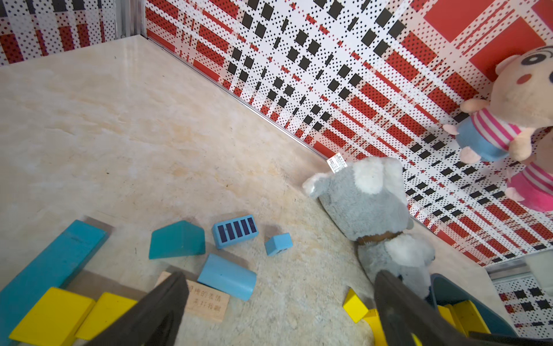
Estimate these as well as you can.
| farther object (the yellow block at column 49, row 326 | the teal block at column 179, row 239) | The teal block |
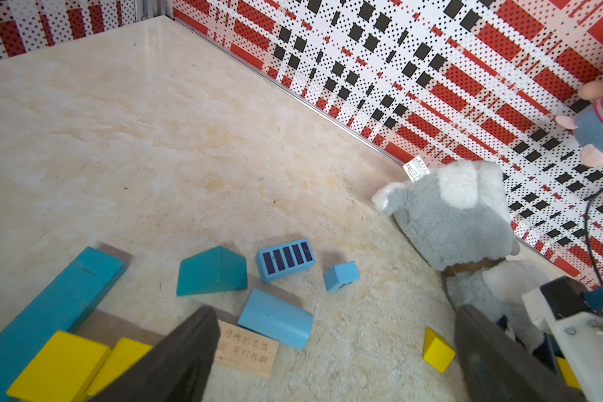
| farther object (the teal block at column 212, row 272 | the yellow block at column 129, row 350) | The teal block |
